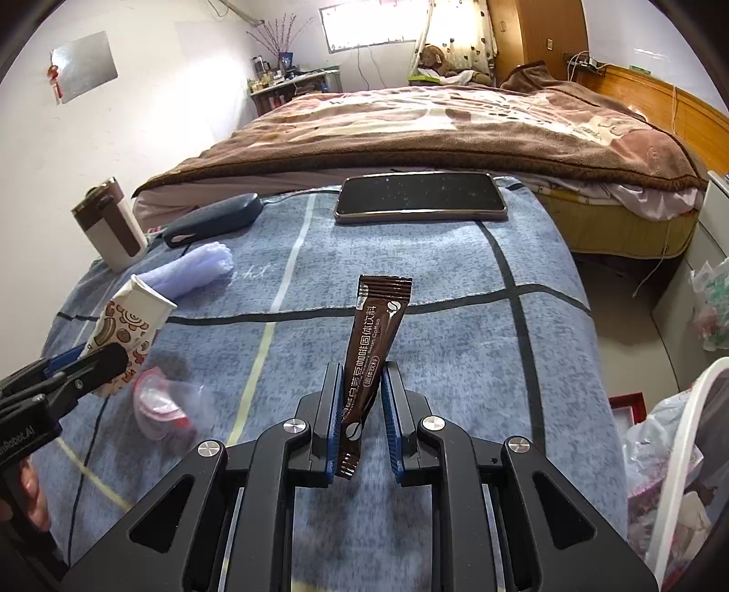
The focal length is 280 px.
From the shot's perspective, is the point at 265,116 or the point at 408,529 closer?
the point at 408,529

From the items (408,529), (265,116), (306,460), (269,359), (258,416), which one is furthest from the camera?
(265,116)

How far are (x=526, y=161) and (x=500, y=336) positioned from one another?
52.8 cm

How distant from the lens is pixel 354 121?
775mm

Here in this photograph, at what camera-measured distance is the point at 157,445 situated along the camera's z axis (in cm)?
13.3

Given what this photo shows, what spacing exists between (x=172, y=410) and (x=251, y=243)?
6.95 inches

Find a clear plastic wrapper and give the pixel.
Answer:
(162, 405)

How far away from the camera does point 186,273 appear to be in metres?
0.204

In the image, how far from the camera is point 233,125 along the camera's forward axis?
1677mm

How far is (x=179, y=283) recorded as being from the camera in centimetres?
20.4

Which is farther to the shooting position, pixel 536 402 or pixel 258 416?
pixel 258 416

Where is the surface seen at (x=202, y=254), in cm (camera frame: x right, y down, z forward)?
(-12.7, -4.1, 20.5)

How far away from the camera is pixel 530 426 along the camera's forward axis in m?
0.104

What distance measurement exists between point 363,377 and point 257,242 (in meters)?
0.195

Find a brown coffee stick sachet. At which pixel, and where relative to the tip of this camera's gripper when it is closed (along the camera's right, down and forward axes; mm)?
(369,360), offset (4, -13, -12)

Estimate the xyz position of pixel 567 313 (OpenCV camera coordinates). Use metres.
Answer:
(0.128, 0.006, 0.136)

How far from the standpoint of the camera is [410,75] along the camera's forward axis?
1.737m

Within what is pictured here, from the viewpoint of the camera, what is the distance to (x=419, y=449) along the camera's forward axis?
7.2cm

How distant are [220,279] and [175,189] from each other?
22.10 inches
